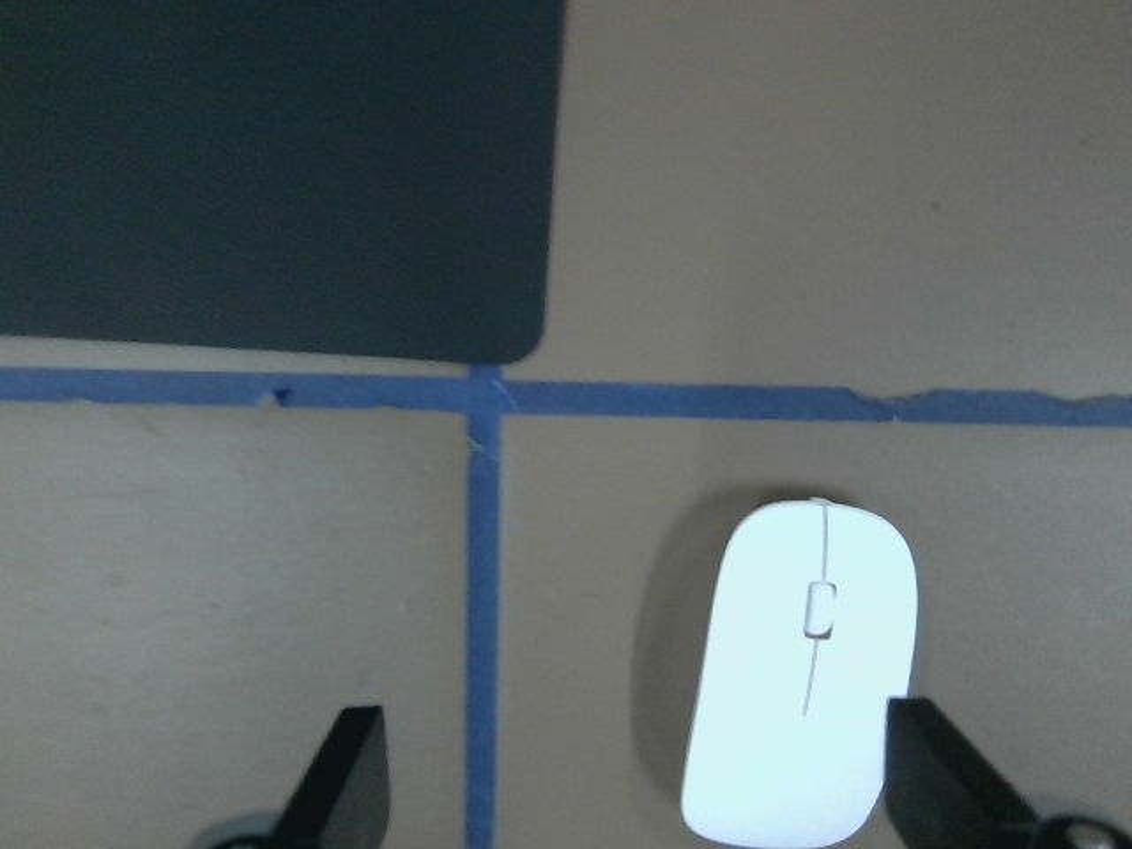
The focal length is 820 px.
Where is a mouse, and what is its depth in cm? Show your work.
Location: (803, 673)
Endpoints: (703, 660), (904, 694)
Size in pixels = sqrt((904 - 703)^2 + (694 - 660)^2) = 204 px
True size: about 5.7 cm
Distance from the camera = focal length * true size / size in pixels = 820 * 5.7 / 204 = 22.9 cm
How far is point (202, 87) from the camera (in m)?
0.212
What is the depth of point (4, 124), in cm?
21.5
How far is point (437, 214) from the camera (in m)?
0.219
